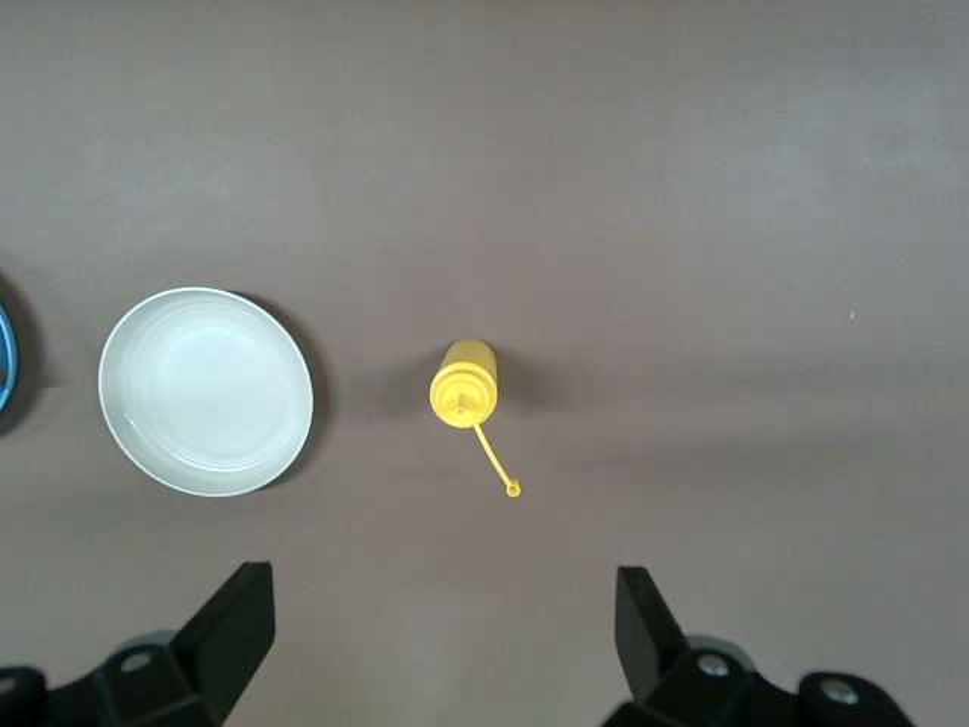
Prompt: Gripper pointing at the yellow mustard bottle at pixel x=464, y=386 with under 3 cm of offset from its axis? Write 1 for yes and 0 for no.
Response: 1

Prompt: Estimate the distance from the camera to the yellow mustard bottle at pixel x=464, y=386.
Response: Approximately 40.2 cm

